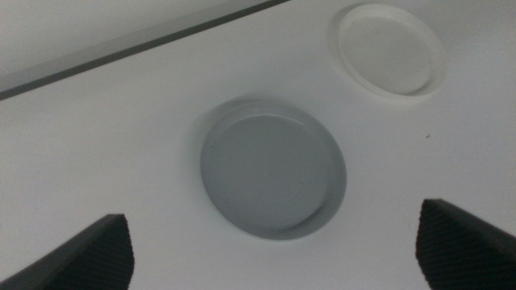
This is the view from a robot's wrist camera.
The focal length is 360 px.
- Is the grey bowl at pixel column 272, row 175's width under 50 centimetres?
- Yep.
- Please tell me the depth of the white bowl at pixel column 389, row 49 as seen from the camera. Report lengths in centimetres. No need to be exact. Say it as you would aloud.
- Sixty-one centimetres.
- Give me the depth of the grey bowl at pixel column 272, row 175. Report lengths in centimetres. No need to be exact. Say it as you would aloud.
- Forty-six centimetres.
